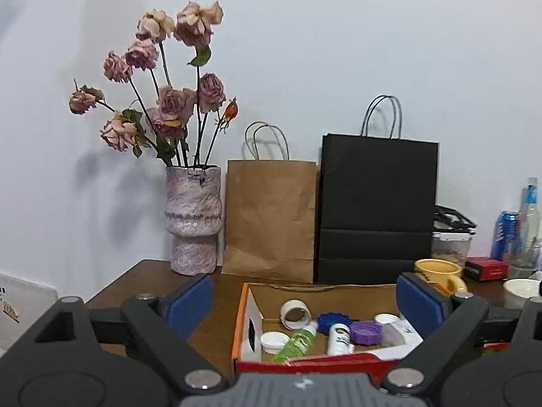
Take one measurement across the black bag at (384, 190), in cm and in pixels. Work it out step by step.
Actual span ≈ 25.6 cm
Edges: (319, 187), (435, 193)
Apparent span = √((435 − 319)² + (193 − 187)²) = 116 px
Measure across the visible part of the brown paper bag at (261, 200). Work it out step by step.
Actual span ≈ 20.9 cm
Edges: (225, 199), (315, 203)
Apparent span = √((315 − 225)² + (203 − 199)²) = 90 px
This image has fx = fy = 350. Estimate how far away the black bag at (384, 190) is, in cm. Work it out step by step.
Distance = focal length × actual span / apparent span = 350 × 25.6 / 116 = 77.2 cm
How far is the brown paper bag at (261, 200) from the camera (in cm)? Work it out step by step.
Distance = focal length × actual span / apparent span = 350 × 20.9 / 90 = 81.3 cm
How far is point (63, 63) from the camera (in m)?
0.77
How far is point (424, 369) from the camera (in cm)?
6.3
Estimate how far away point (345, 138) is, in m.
0.72
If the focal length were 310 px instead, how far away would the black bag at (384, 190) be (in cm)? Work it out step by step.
Distance = focal length × actual span / apparent span = 310 × 25.6 / 116 = 68.4 cm
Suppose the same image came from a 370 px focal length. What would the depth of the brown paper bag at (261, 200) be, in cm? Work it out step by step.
Distance = focal length × actual span / apparent span = 370 × 20.9 / 90 = 85.9 cm
